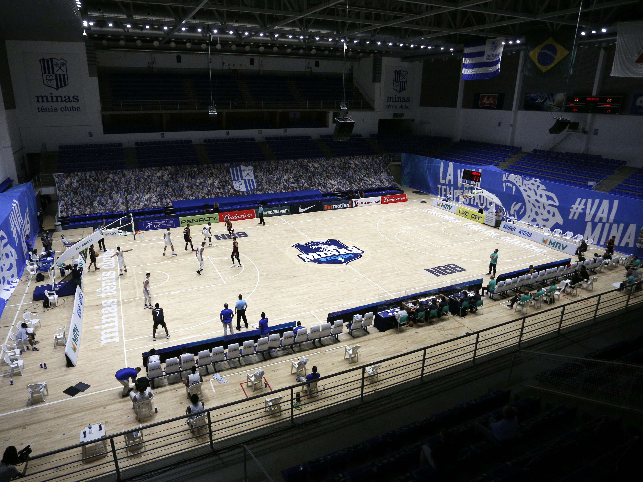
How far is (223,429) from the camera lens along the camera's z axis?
22.7 ft

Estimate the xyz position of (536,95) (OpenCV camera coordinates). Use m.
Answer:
(15.29, -10.39, 31.30)

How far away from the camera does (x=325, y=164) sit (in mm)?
35996

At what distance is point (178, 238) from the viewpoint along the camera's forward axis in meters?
23.9

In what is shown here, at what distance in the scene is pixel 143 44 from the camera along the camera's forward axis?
32.2 m

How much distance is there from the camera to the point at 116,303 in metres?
15.8

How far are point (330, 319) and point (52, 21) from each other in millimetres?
20136

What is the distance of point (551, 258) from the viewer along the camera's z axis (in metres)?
21.4

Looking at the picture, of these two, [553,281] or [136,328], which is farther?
[553,281]

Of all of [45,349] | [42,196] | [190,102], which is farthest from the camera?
[190,102]

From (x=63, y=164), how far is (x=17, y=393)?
21722 millimetres

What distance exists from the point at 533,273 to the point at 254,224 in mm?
15887

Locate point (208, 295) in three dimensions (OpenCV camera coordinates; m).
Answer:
(-4.45, 2.14, 16.68)

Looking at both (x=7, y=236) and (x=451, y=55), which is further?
(x=451, y=55)

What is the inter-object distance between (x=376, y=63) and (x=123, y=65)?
842 inches

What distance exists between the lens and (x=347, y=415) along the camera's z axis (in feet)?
25.0

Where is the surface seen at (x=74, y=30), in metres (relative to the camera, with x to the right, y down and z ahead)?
(-13.99, -11.89, 23.61)

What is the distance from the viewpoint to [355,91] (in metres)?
40.9

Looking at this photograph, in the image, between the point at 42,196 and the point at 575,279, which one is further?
the point at 42,196

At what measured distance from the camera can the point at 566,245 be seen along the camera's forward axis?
22.4m

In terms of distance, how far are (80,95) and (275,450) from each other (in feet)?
101

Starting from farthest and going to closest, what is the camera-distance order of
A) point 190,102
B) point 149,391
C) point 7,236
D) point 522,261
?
point 190,102 → point 522,261 → point 7,236 → point 149,391

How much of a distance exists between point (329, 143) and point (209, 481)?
113ft
